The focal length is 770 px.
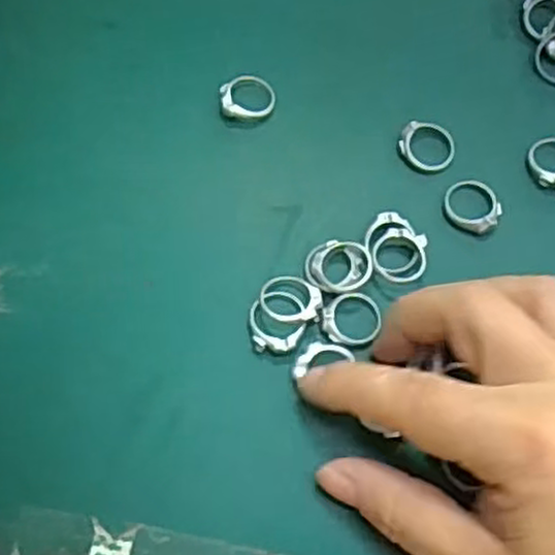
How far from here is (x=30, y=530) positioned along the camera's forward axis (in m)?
0.248

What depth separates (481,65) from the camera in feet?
1.022

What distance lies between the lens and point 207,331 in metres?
0.270

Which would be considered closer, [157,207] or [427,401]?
[427,401]

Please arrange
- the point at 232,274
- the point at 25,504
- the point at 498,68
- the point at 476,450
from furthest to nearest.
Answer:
1. the point at 498,68
2. the point at 232,274
3. the point at 25,504
4. the point at 476,450

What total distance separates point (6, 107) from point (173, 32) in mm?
74

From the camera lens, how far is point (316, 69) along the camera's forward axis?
311 millimetres

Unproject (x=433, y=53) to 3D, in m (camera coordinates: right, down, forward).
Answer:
(0.064, -0.092, 0.313)

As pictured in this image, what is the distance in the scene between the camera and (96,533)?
0.248 meters

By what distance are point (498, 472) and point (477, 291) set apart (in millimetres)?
55

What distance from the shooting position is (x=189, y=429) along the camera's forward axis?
0.260 meters

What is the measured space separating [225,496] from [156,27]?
0.618 ft

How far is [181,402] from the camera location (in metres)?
0.262

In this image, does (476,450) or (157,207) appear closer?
(476,450)

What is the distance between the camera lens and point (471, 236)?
0.285 meters

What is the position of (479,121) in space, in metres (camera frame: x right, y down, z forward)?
(0.080, -0.062, 0.303)

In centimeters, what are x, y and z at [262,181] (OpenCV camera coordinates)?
(-0.6, -3.7, 29.1)

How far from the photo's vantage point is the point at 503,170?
295 mm

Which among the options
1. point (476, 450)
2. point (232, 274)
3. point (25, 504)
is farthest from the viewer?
point (232, 274)

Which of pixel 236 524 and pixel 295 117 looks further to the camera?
pixel 295 117

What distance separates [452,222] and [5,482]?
0.594 feet

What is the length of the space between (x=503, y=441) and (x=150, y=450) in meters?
0.116
